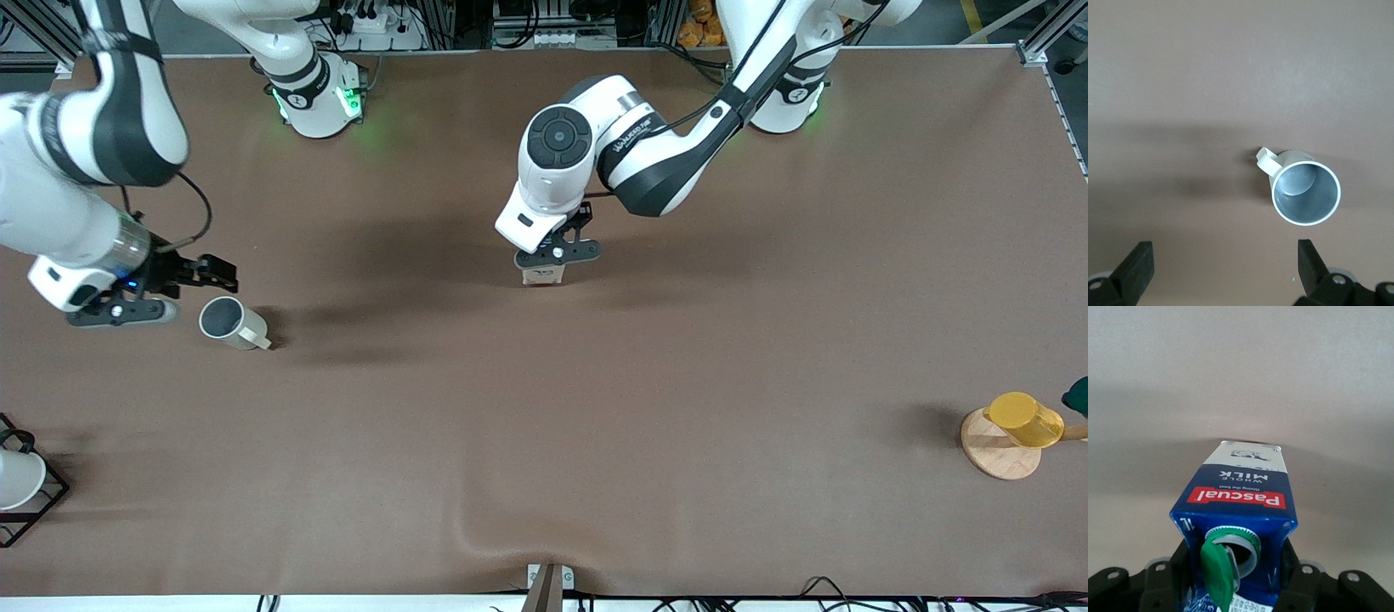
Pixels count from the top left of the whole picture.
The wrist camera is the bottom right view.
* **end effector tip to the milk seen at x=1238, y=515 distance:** 5.0 cm
